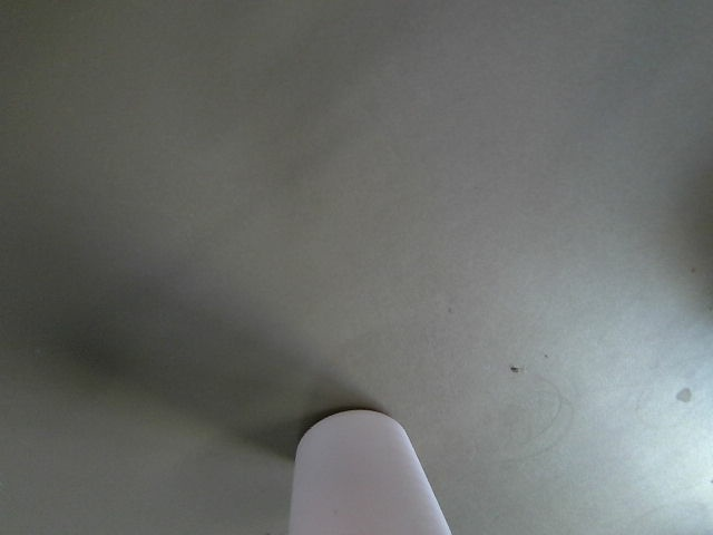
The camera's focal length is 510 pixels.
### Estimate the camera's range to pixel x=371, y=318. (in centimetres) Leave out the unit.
22.7

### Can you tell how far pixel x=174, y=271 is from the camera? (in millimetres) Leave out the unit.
200

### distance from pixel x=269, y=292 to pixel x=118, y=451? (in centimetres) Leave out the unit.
11.8

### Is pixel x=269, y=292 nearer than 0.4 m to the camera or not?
yes

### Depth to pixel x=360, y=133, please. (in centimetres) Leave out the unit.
18.1

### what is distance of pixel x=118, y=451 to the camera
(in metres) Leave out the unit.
0.249

